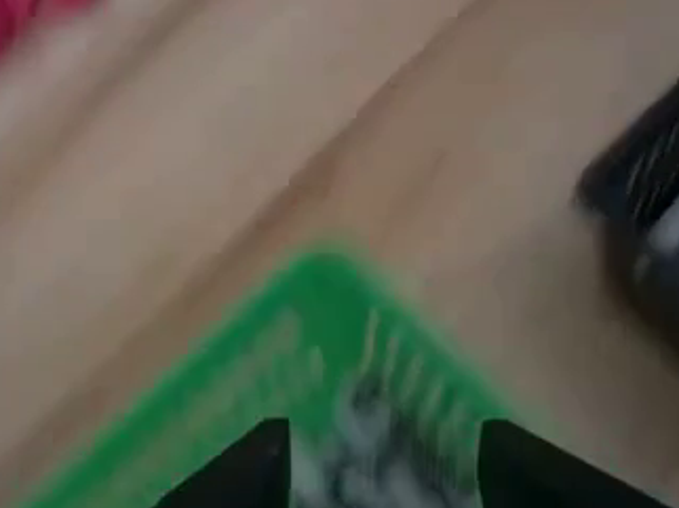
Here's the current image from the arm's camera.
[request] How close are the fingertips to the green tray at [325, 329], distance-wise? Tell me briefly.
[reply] Close to 96 millimeters.
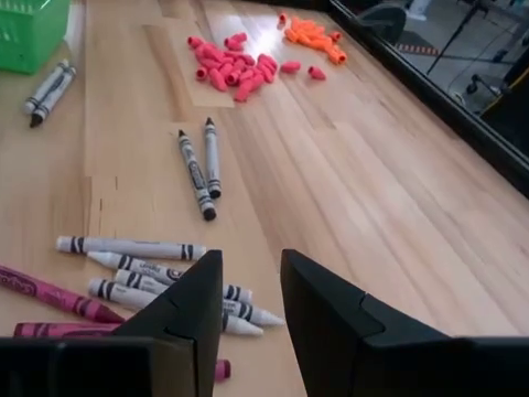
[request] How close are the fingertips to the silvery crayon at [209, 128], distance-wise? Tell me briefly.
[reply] Close to 199 millimeters.
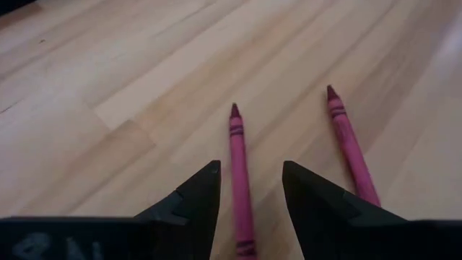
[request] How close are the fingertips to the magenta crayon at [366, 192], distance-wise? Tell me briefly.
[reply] Close to 64 millimeters.
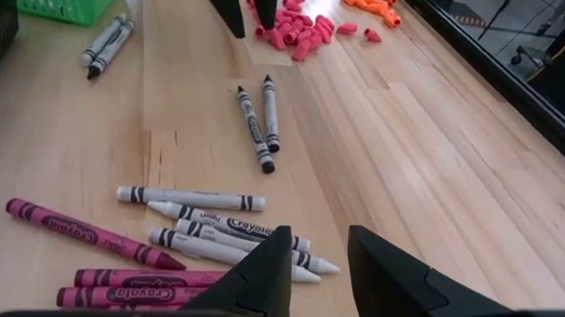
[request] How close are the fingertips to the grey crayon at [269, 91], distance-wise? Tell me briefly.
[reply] Close to 196 millimeters.
